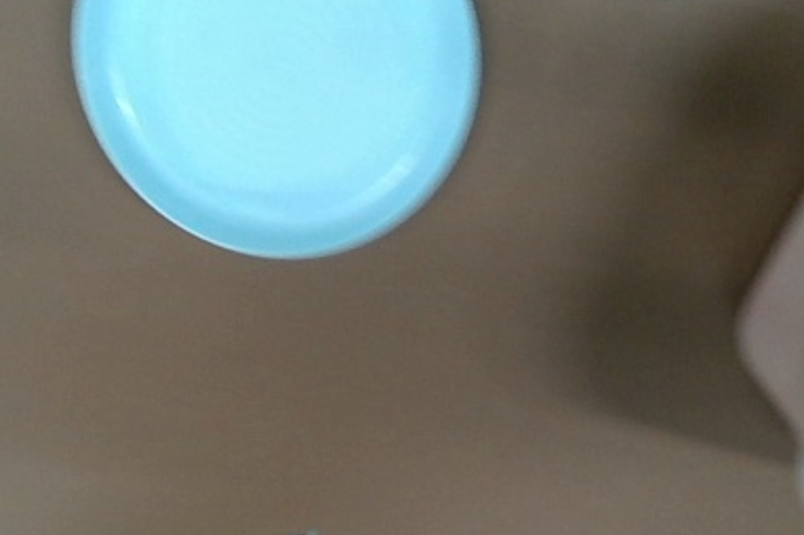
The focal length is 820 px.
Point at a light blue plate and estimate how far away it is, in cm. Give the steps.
Position in the image: (278, 47)
Edges: (74, 49), (478, 49)
Span in pixels = 478 − 74 = 404 px
True span ≈ 18.7 cm
Distance from the camera = focal length × true span / span in pixels = 820 × 18.7 / 404 = 38.0 cm
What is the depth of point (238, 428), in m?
0.495
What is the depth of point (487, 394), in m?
0.494
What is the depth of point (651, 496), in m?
0.537
